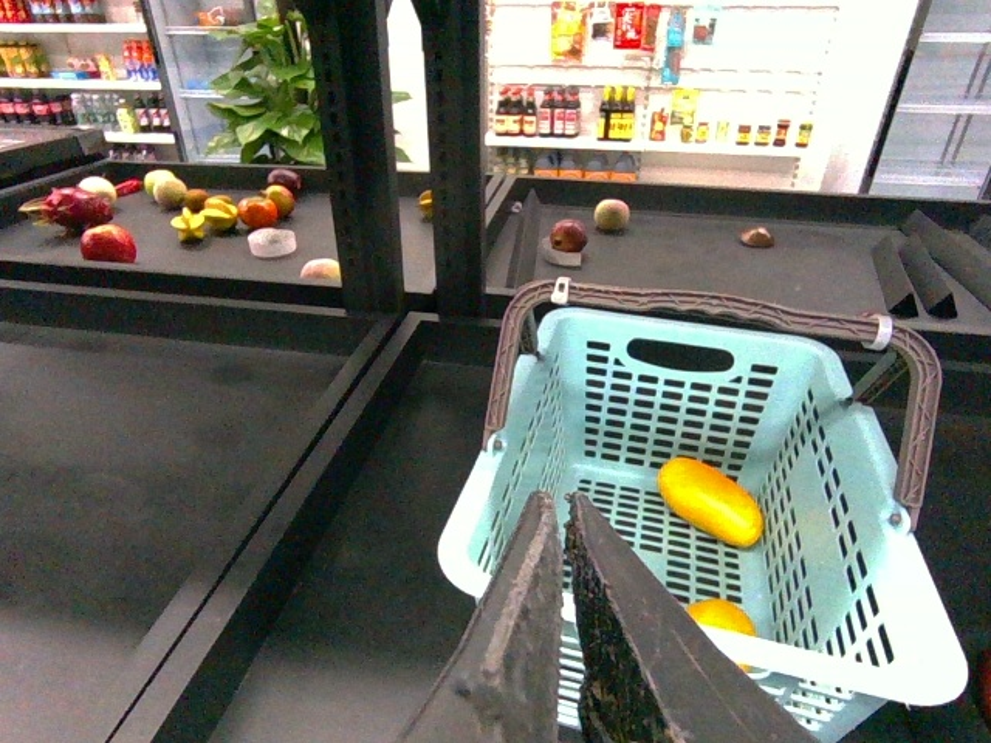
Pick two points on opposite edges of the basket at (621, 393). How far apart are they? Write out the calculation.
Physical size ~ 29.3 cm
Edge pixels: (487, 423), (918, 548)
Apparent size = sqrt((918 - 487)**2 + (548 - 423)**2) = 449 px
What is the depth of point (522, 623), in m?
0.07
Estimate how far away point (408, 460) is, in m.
0.75
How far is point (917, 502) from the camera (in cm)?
39.1
